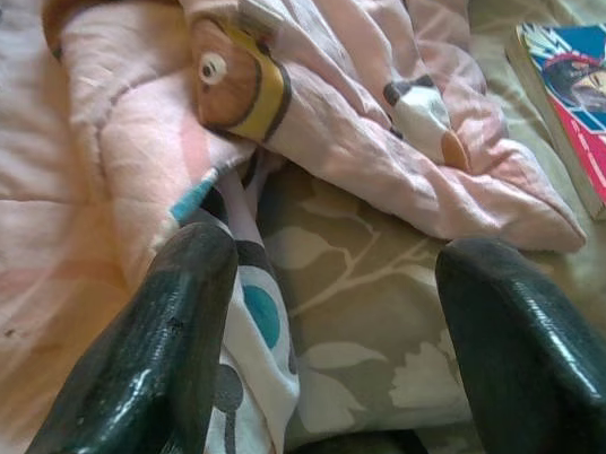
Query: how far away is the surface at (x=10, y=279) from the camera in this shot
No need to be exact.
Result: In this image, the depth of the surface at (x=10, y=279) is roughly 21 cm.
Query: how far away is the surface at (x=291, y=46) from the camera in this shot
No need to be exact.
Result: In this image, the depth of the surface at (x=291, y=46) is roughly 20 cm.
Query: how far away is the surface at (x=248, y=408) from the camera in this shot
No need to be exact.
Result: In this image, the depth of the surface at (x=248, y=408) is roughly 17 cm.
